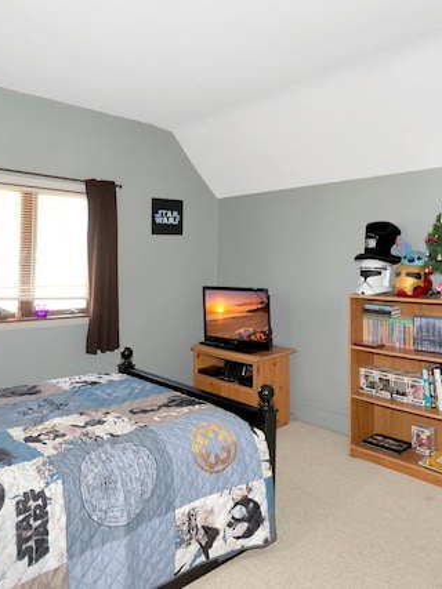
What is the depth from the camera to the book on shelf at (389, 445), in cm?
348.6
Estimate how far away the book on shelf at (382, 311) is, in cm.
356.1
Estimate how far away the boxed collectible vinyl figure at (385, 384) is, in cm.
346.5
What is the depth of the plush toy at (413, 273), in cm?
327.3
